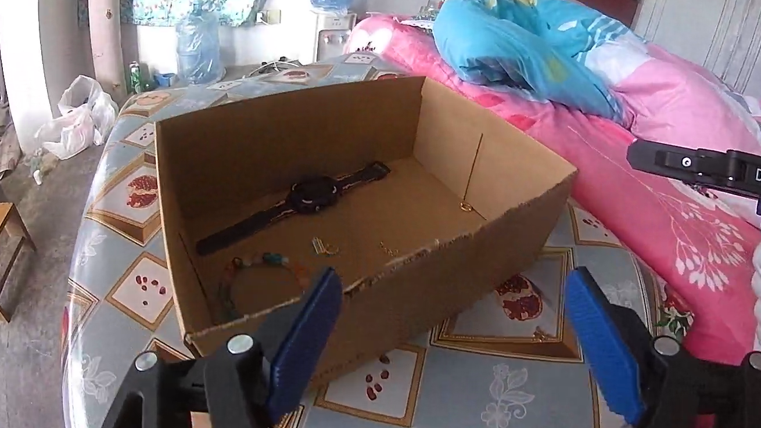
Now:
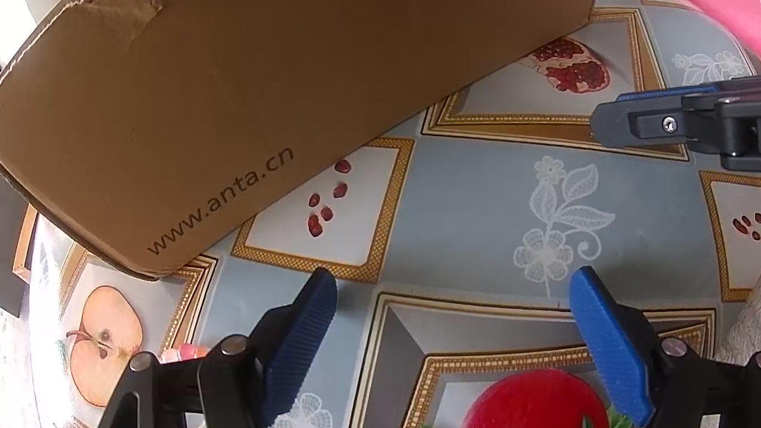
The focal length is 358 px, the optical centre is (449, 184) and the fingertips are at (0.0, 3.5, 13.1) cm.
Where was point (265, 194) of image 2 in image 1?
[338, 373]
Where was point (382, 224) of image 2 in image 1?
[411, 396]
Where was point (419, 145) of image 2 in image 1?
[429, 351]
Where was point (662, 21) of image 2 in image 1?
[587, 259]
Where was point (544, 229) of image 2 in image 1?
[496, 403]
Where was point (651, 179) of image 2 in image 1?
[558, 375]
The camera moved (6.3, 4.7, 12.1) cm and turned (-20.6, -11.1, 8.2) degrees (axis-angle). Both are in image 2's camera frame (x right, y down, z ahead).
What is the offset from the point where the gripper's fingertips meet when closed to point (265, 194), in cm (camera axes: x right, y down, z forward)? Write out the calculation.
Match in image 1: (338, 373)
Lens distortion: noticeable, but triangulation still works here
With the camera's turn undone = (338, 373) rotated by (20.6, 11.1, -8.2) degrees = (434, 233)
Disparity in x = 434 - 265 = 169 px
Pixels from centre = 434 - 449 = -15 px
Depth = (focal length · move right - pixels from centre · move ahead) / disparity = (358 · 6.3 - (-15) · 12.1) / 169 = (2255.4 - (-181.5)) / 169 = 2436.9 / 169 = 14.4 cm
Right of the camera ≈ -8.2 cm
Down from the camera ≈ 0.5 cm
From the fingertips = (right, down, depth) - fingertips = (-8.2, 0.5, 14.4) - (0.0, 3.5, 13.1) = (-8.2, -3.0, 1.3) cm
If I closed now, would that point be between the fingertips? no
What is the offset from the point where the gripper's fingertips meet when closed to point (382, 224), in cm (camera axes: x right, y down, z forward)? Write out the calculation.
Match in image 1: (411, 396)
Lens distortion: noticeable, but triangulation still works here
With the camera's turn undone = (411, 396) rotated by (20.6, 11.1, -8.2) degrees = (500, 246)
Disparity in x = 500 - 382 = 118 px
Pixels from centre = 500 - 449 = 51 px
Depth = (focal length · move right - pixels from centre · move ahead) / disparity = (358 · 6.3 - 51 · 12.1) / 118 = (2255.4 - 617.1) / 118 = 1638.3 / 118 = 13.9 cm
Right of the camera = (x - centre x) · depth / focal length = (382 - 449) · 13.9 / 358 = -2.6 cm
Down from the camera = (y - centre y) · depth / focal length = (224 - 184) · 13.9 / 358 = 1.6 cm
From the fingertips = (right, down, depth) - fingertips = (-2.6, 1.6, 13.9) - (0.0, 3.5, 13.1) = (-2.6, -1.9, 0.8) cm
If I closed now, would that point be between the fingertips? maybe
